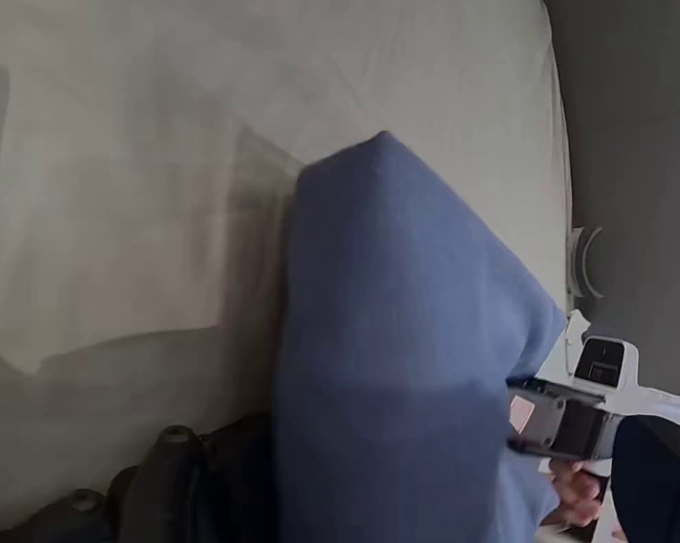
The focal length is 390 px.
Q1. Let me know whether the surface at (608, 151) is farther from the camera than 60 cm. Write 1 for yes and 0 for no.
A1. 1

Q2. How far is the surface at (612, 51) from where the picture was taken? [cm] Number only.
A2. 84.1

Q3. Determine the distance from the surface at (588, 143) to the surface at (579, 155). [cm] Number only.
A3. 4.3

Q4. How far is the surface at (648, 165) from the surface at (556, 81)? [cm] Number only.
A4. 34.5

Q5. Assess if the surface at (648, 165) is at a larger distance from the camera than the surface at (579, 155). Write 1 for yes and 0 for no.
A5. 0

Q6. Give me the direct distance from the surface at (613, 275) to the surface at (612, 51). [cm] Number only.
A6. 70.4

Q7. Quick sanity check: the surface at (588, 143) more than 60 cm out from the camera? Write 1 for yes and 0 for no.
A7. 1

